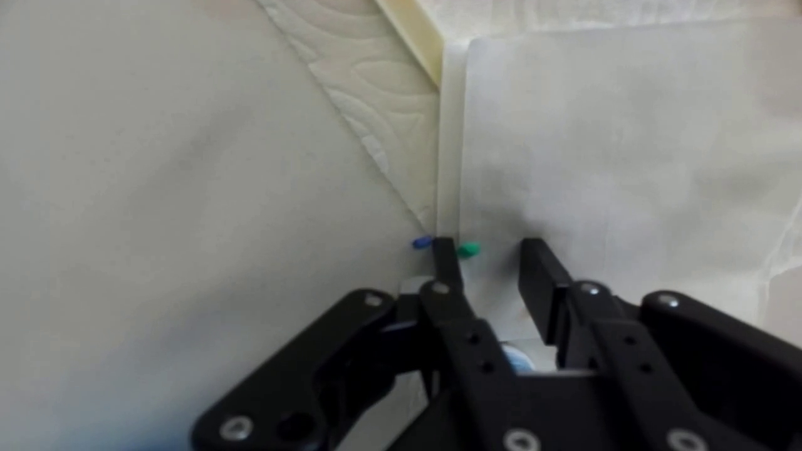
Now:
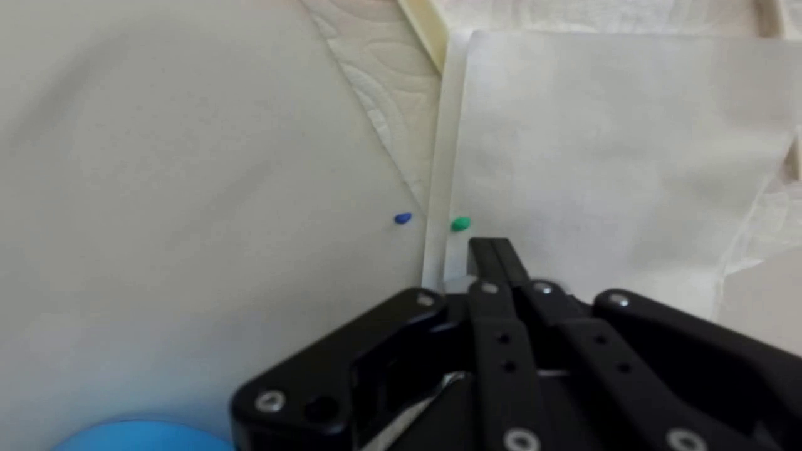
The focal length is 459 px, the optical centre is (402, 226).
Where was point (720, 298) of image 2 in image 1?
[766, 302]
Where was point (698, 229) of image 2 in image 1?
[737, 231]
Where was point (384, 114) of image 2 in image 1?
[379, 140]
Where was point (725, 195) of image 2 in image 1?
[766, 192]
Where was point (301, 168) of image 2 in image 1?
[293, 205]
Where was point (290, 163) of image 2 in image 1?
[280, 201]
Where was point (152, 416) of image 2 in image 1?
out of view
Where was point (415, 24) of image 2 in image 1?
[405, 37]
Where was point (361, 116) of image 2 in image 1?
[354, 144]
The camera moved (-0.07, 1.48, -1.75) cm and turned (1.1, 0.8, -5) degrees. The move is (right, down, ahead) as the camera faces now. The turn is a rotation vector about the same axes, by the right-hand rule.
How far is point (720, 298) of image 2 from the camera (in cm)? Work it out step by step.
Match in image 1: (766, 302)
Lens distortion: small
Without the rotation = (766, 302) rotated by (-1.1, -0.8, 5) degrees = (749, 341)
Parallax in y = 341 - 298 = 43 px
Pixels from centre = 341 - 226 = 115 px
Depth = (focal length · move down - pixels from centre · move ahead) / parallax = (459 · 1.48 - 115 · (-1.75)) / 43 = (679.32 - (-201.25)) / 43 = 880.57 / 43 = 20.5 cm
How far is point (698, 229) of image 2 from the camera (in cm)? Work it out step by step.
Match in image 1: (737, 231)
Lens distortion: small
Without the rotation = (737, 231) rotated by (-1.1, -0.8, 5) degrees = (726, 268)
Parallax in y = 268 - 229 = 39 px
Pixels from centre = 268 - 226 = 42 px
Depth = (focal length · move down - pixels from centre · move ahead) / parallax = (459 · 1.48 - 42 · (-1.75)) / 39 = (679.32 - (-73.5)) / 39 = 752.82 / 39 = 19.3 cm
